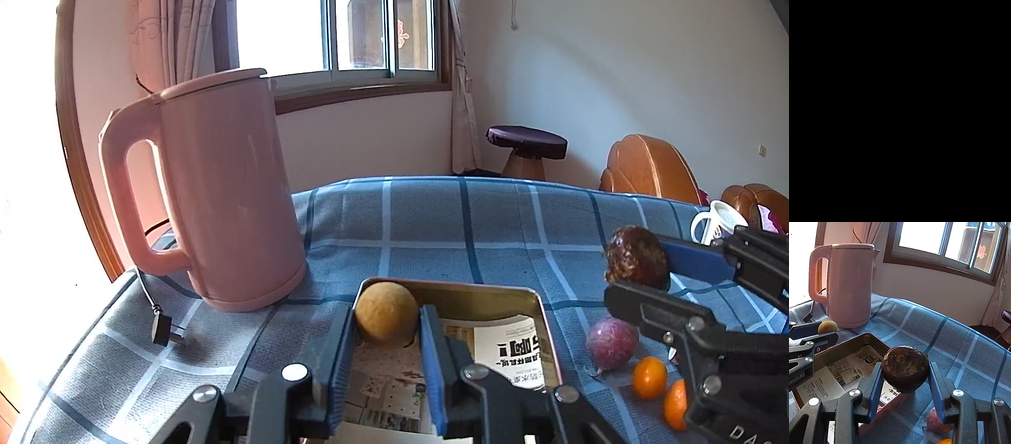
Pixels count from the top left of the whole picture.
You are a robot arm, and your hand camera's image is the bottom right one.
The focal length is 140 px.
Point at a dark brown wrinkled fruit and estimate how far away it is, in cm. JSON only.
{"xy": [905, 371], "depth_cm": 10.5}
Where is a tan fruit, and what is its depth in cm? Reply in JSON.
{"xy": [827, 327], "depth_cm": 15.9}
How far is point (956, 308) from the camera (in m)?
1.700
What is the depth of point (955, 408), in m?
0.068
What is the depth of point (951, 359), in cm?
33.5
